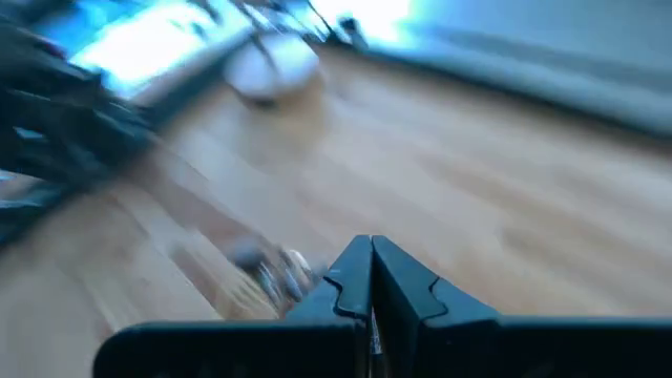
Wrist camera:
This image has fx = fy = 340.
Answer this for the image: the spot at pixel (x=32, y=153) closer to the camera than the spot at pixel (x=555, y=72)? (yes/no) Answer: Yes.
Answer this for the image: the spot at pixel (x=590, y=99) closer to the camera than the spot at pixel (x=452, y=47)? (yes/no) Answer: Yes.
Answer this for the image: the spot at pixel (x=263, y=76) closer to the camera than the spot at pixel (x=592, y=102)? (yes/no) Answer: No.
